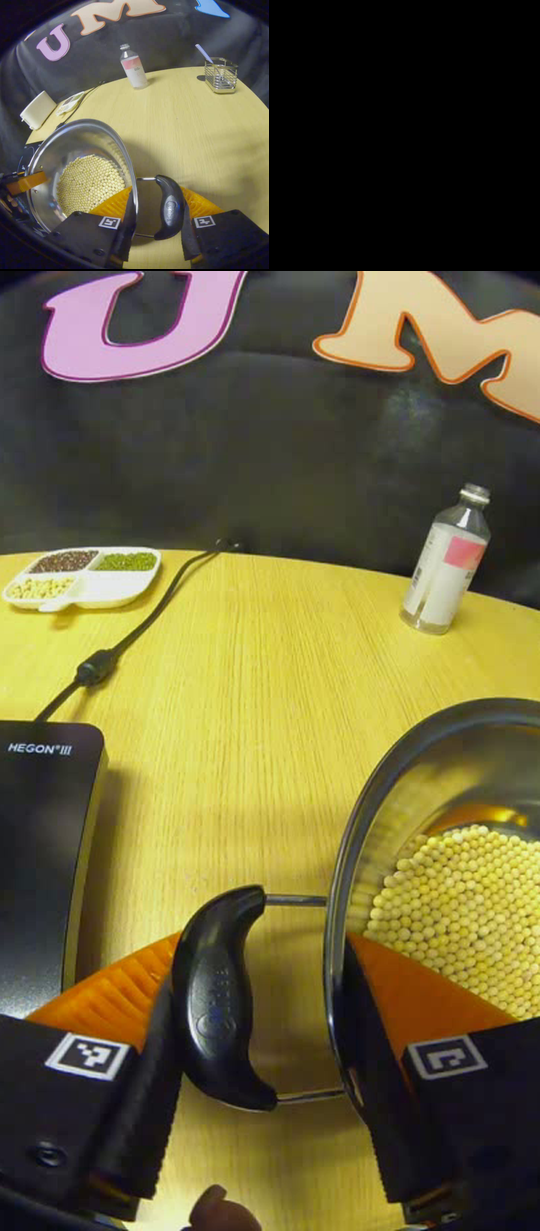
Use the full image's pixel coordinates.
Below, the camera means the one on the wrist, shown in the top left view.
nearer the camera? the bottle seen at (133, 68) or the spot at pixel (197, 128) the spot at pixel (197, 128)
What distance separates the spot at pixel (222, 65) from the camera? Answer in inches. 7.4 inches
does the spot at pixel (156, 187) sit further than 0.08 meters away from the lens yes
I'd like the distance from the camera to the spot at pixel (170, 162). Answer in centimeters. 20.2 centimeters
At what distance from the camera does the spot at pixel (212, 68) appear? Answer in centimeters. 24.8 centimeters
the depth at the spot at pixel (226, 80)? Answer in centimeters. 22.8 centimeters
